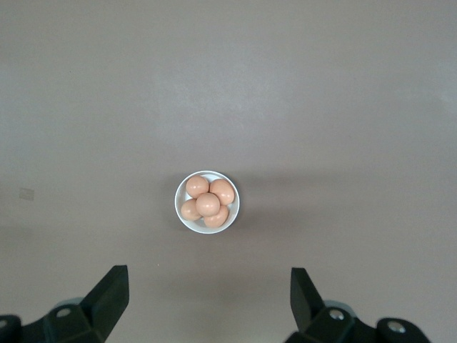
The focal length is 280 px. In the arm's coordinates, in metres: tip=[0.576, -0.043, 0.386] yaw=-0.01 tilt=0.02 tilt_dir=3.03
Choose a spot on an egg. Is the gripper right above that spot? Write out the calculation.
Egg: at (219, 187)
Going straight down, the gripper lands at: (225, 183)
Error right in the image ≈ -0.011 m
Error up in the image ≈ -0.007 m
Image right, in the arm's axes = (cos(yaw), sin(yaw)) = (cos(-0.01), sin(-0.01)) = (1.000, -0.010)
Image up, in the arm's axes = (-sin(yaw), cos(yaw)) = (0.010, 1.000)
Move = error right * image right + error up * image up = -0.011 * (1.000, -0.010) + (-0.007) * (0.010, 1.000) = (-0.011, -0.007) m
Goal = tip + move = (0.576, -0.043) + (-0.011, -0.007) = (0.565, -0.050) m
Length of the move = sqrt((-0.011)^2 + (-0.007)^2) = 0.013 m
Lined up (within 0.02 m)? 0.013 < 0.02, so yes
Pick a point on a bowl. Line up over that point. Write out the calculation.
Bowl: at (181, 196)
Going straight down, the gripper lands at: (225, 183)
Error right in the image ≈ -0.084 m
Error up in the image ≈ -0.027 m
Image right, in the arm's axes = (cos(yaw), sin(yaw)) = (cos(-0.01), sin(-0.01)) = (1.000, -0.010)
Image up, in the arm's axes = (-sin(yaw), cos(yaw)) = (0.010, 1.000)
Move = error right * image right + error up * image up = -0.084 * (1.000, -0.010) + (-0.027) * (0.010, 1.000) = (-0.084, -0.026) m
Goal = tip + move = (0.576, -0.043) + (-0.084, -0.026) = (0.492, -0.069) m
Length of the move = sqrt((-0.084)^2 + (-0.026)^2) = 0.088 m
Lined up before the move (within 0.02 m)? 0.088 >= 0.02, so no
